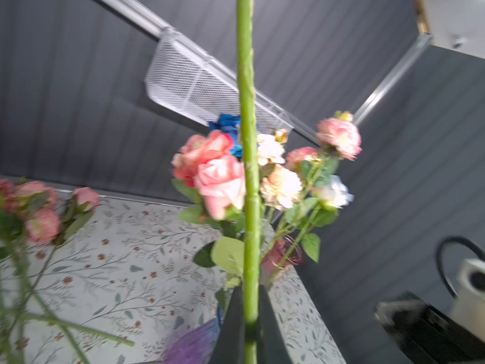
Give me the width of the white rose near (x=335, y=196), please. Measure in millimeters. 52 millimeters.
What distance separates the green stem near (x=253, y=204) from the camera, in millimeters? 76 millimeters.
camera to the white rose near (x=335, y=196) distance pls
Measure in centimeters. 38.3 centimeters.
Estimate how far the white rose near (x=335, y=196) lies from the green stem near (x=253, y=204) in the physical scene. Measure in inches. 13.6 inches.
